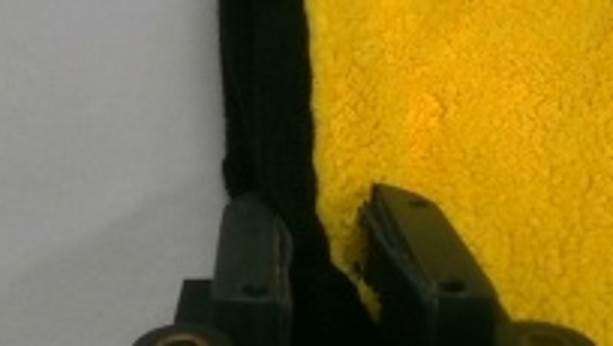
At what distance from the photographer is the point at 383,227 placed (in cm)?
8.8

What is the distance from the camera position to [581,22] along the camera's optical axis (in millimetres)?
119

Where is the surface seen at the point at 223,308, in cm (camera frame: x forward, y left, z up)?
(7.0, 0.9, -1.5)

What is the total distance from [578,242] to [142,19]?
0.287 feet

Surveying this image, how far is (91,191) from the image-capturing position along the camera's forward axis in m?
0.109

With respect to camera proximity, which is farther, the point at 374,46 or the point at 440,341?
the point at 374,46

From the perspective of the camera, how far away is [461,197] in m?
0.099

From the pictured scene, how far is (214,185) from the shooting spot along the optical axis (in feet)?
0.376

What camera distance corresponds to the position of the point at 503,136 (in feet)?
0.338

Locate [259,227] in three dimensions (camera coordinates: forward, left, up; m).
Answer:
(0.086, 0.006, -0.007)

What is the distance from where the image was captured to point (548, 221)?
99 mm

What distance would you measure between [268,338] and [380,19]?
5.8 centimetres

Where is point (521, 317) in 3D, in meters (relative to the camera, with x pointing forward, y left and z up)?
(0.094, -0.030, -0.021)

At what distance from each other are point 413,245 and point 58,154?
65 millimetres

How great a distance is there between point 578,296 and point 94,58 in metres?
0.092

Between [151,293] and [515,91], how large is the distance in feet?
0.219

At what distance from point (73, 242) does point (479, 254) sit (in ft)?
0.210

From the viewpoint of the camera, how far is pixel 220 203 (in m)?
0.113

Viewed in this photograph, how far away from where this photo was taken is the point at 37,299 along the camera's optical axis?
0.099 meters

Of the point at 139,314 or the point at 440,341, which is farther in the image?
the point at 139,314

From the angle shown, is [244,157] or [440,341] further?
[244,157]
